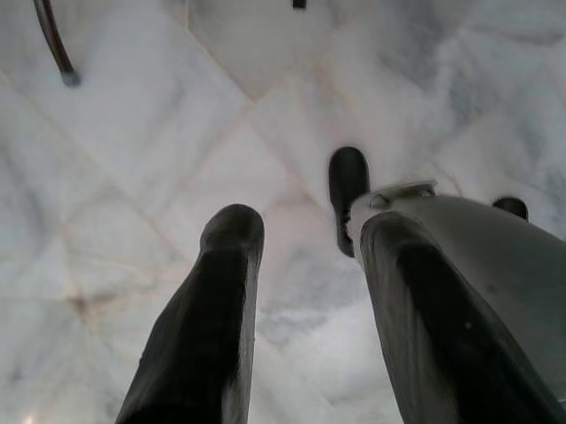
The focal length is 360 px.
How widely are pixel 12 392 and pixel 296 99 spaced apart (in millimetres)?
794

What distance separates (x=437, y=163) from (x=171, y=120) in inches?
18.32

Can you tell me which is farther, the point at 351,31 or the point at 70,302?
the point at 70,302

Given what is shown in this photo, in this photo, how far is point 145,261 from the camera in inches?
26.38

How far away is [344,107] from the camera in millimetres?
610

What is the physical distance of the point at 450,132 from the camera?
2.007ft

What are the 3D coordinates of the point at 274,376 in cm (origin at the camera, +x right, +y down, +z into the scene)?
(-1.6, 31.5, 68.7)

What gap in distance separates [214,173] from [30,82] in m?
0.348

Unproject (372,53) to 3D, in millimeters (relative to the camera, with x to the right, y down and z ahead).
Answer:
(150, -264, 596)

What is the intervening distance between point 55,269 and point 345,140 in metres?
0.583

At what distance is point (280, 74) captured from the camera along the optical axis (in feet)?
1.986

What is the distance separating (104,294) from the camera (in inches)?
26.93

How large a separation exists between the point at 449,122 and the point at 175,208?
1.641ft

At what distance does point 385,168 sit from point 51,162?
58.9 centimetres

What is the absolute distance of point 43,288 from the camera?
2.246ft

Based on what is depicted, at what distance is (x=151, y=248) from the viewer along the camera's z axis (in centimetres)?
66.5

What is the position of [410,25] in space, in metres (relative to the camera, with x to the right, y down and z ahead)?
(0.211, -0.308, 0.588)

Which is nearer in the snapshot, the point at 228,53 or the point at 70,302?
the point at 228,53

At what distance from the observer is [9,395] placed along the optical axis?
0.725 metres

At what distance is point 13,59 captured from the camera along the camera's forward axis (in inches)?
24.10
